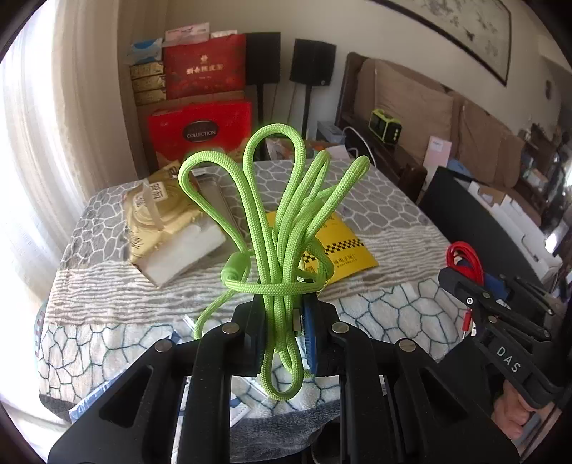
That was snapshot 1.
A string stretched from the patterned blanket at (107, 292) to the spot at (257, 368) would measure 226 millimetres.
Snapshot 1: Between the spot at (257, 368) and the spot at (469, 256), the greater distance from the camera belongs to the spot at (469, 256).
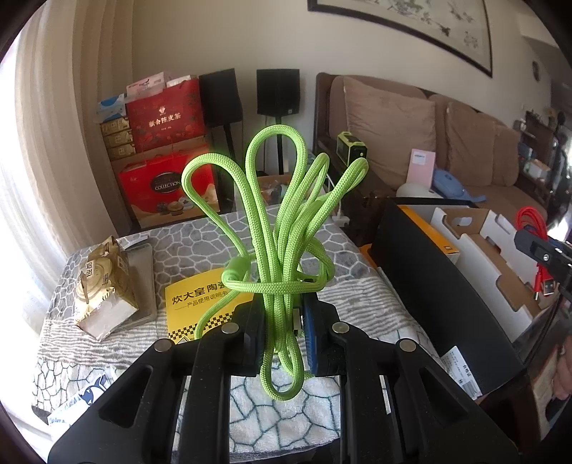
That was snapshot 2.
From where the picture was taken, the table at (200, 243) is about 358 millimetres away.
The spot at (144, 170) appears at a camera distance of 588 millimetres.
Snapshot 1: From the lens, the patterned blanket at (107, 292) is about 184 millimetres away.
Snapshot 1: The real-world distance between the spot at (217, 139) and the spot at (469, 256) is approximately 699 millimetres.
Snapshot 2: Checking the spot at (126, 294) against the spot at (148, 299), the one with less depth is the spot at (126, 294).
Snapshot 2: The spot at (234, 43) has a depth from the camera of 759 millimetres.
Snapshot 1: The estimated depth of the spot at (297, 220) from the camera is 96 millimetres.
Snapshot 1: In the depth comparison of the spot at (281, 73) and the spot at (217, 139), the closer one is the spot at (217, 139).
